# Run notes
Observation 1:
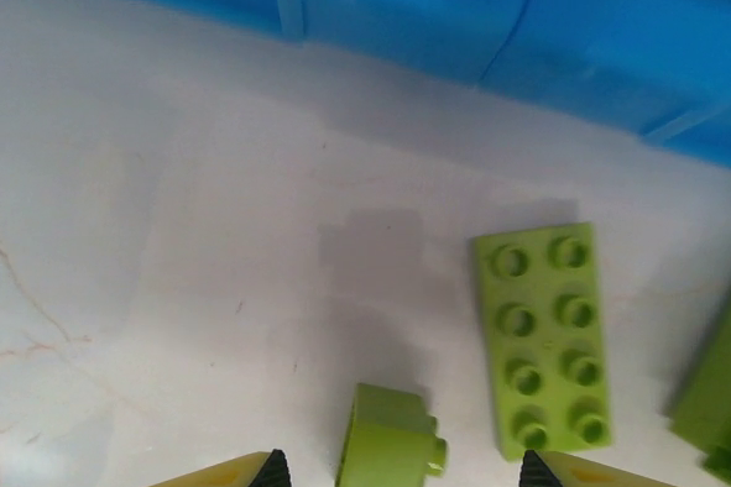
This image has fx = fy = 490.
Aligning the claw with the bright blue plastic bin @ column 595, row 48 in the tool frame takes 3.3 cm to the right and 7.4 cm up.
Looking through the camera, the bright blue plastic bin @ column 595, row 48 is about 8.4 cm away.
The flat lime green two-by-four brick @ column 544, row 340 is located 6.1 cm from the end effector's fingertips.
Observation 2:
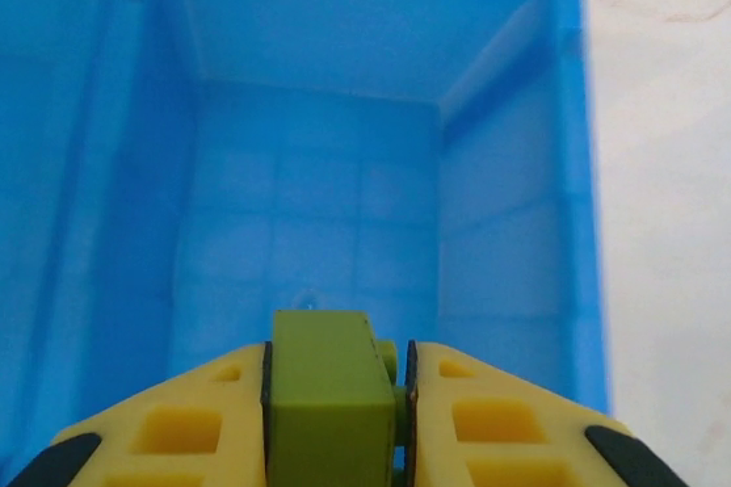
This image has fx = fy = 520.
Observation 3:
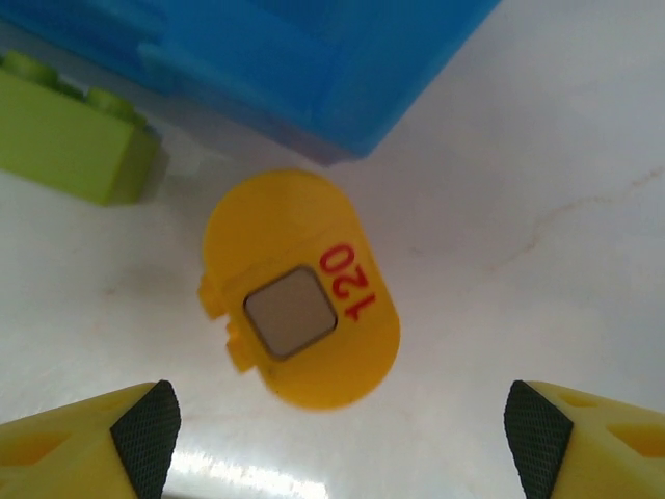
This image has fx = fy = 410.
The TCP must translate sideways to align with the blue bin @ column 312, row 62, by 0.5 cm to the left.
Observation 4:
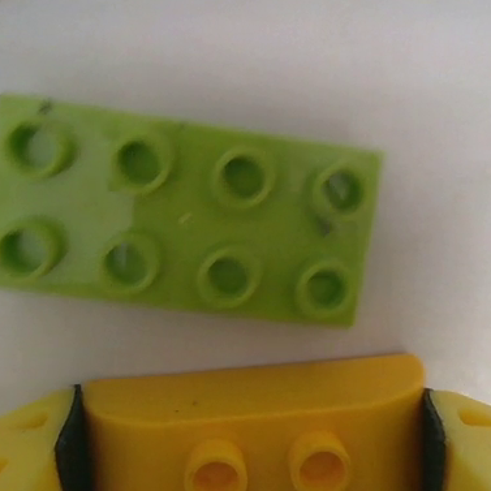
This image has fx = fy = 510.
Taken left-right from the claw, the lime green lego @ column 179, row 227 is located 1.3 cm to the left.
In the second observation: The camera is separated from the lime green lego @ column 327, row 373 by 7.2 cm.
